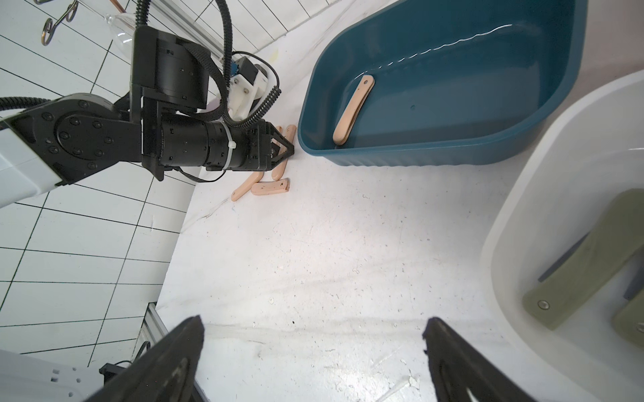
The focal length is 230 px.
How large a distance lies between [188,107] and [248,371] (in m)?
0.338

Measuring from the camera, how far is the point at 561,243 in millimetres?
158

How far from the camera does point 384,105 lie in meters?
0.295

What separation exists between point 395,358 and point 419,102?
0.258 metres

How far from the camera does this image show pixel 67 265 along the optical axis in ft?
1.643

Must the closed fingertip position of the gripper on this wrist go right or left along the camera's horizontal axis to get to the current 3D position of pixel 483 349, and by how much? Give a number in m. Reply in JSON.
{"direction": "right", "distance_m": 0.132}

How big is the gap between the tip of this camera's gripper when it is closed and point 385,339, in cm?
16.4

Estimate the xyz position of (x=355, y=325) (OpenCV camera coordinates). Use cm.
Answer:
(4.6, 12.7, 24.5)

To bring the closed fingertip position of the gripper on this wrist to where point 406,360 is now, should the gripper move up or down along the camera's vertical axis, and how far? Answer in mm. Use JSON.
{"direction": "down", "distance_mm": 86}

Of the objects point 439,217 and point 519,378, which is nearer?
point 519,378

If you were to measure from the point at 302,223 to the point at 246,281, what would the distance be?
0.146 meters

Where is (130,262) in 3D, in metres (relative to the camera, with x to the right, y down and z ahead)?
(-0.474, 0.150, 0.586)

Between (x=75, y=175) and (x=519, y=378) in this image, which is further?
(x=75, y=175)

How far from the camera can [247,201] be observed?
1.478 ft

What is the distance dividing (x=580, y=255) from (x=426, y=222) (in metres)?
0.101

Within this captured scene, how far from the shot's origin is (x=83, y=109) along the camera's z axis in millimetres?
195

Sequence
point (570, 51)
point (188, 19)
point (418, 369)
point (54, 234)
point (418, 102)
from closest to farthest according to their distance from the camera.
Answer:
point (570, 51) < point (418, 369) < point (418, 102) < point (54, 234) < point (188, 19)

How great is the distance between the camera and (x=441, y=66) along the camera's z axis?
25.9 cm

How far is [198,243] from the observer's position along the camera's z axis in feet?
1.775

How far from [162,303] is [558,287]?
724 millimetres

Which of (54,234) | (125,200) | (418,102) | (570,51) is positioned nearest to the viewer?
(570,51)

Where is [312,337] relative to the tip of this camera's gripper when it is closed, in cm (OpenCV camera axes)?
(-0.1, 10.5, 18.0)

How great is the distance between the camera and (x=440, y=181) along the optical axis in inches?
8.97

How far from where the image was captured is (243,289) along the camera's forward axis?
0.386 metres

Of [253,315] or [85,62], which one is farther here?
[85,62]

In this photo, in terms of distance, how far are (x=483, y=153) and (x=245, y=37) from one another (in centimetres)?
67.9

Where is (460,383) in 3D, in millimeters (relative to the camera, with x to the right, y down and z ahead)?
(49, 56, 74)
